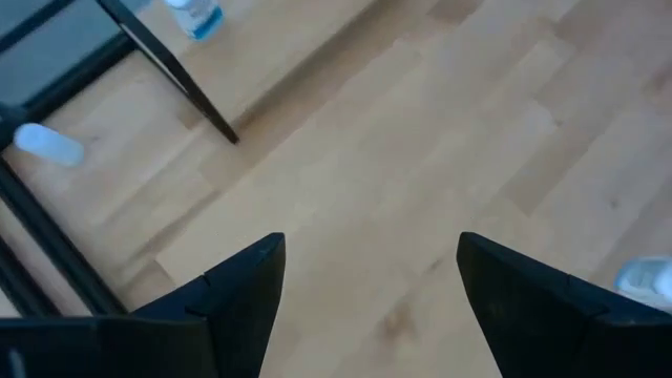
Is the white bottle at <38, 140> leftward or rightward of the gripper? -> left
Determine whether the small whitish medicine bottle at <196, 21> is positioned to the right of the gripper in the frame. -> no
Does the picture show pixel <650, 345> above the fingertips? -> no
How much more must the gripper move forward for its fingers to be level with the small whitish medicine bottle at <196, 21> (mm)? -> roughly 331 mm
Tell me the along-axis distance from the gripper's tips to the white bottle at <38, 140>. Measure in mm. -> roughly 270 mm
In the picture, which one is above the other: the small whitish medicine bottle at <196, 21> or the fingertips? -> the small whitish medicine bottle at <196, 21>
